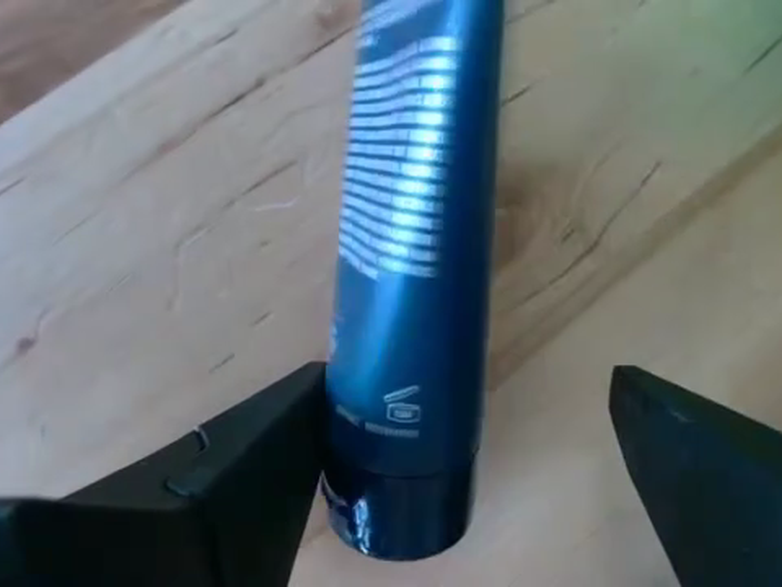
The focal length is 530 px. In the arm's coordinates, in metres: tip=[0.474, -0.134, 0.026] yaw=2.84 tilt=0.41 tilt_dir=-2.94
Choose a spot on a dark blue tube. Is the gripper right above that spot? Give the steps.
Dark blue tube: at (416, 245)
Spot straight below the gripper: (469, 389)
Gap right in the image ≈ -0.017 m
Gap up in the image ≈ 0.031 m
Image right, in the arm's axes = (cos(yaw), sin(yaw)) = (cos(2.84), sin(2.84)) = (-0.955, 0.297)
Image up, in the arm's axes = (-sin(yaw), cos(yaw)) = (-0.297, -0.955)
Move = gap right × image right + gap up × image up = -0.017 × (-0.955, 0.297) + 0.031 × (-0.297, -0.955) = (0.007, -0.035) m
Target = tip + move = (0.474, -0.134) + (0.007, -0.035) = (0.481, -0.169) m
Length of the move = √(0.007² + (-0.035)²) = 0.036 m
Lined up (within 0.02 m)? 0.036 ≥ 0.02, so no
